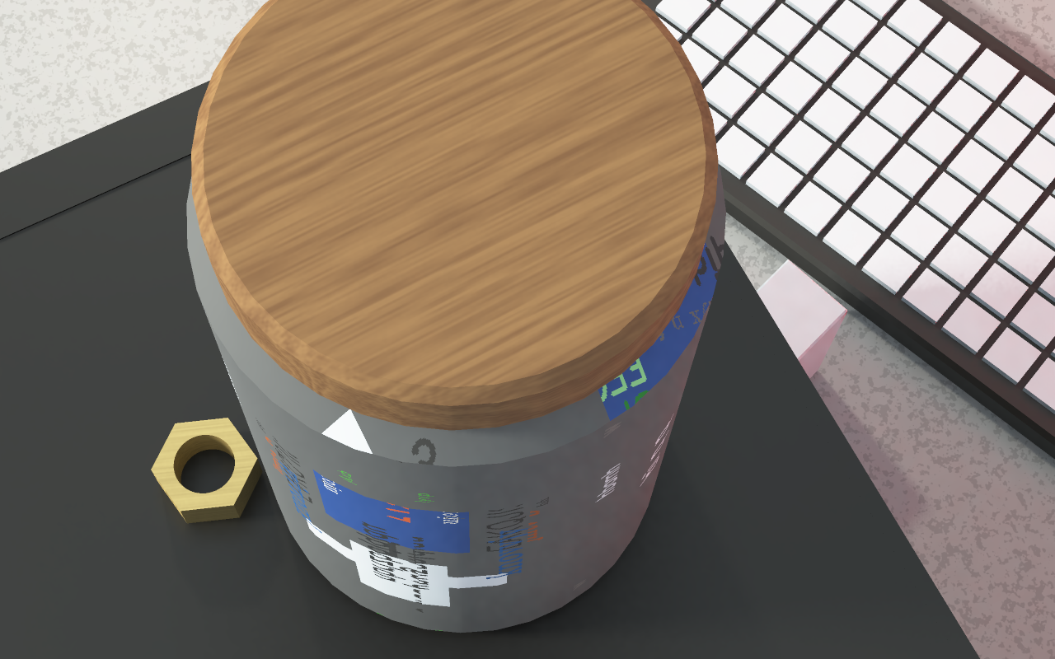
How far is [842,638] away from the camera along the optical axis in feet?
1.28

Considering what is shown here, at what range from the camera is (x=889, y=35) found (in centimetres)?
76.0

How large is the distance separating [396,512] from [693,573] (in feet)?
0.37

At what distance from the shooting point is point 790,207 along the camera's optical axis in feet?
2.40

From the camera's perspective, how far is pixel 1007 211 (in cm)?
73.5

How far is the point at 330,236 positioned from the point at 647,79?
5.2 cm

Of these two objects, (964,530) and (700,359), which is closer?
(700,359)

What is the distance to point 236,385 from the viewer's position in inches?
11.79

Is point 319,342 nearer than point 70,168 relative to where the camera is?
Yes

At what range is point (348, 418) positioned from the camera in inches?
10.70

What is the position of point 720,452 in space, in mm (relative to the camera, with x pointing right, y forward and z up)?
(42, 405, -27)

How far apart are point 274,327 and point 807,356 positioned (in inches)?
16.98

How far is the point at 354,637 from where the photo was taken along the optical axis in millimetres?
389

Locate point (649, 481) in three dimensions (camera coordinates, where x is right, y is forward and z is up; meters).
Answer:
(0.023, 0.351, -0.029)

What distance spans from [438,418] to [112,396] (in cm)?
16.4

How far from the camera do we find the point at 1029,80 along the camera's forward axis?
2.475 feet
